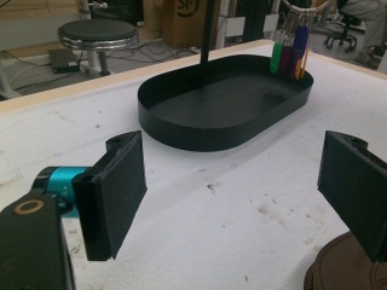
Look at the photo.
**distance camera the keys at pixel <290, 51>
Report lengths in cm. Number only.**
38.8

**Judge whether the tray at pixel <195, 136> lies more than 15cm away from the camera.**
Yes.

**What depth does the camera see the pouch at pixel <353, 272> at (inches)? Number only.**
6.0

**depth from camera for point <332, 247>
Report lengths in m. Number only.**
0.166

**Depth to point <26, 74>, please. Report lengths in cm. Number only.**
190.2

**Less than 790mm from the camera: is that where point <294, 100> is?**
Yes.

